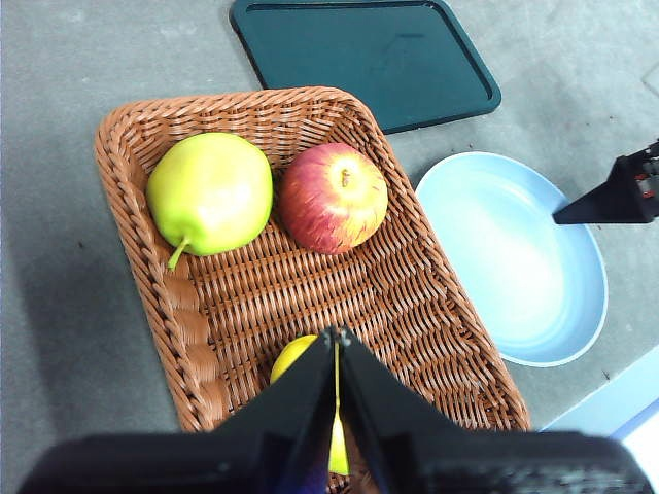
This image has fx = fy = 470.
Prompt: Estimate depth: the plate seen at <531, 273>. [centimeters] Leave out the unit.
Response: 43.8

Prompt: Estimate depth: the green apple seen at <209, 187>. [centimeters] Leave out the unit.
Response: 26.6

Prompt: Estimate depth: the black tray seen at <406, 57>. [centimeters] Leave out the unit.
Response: 49.5

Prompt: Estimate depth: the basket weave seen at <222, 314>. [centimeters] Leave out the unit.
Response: 30.6

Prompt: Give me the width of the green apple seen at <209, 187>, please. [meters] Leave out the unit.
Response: 0.076

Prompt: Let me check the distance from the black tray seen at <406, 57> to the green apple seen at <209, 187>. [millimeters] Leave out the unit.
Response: 319

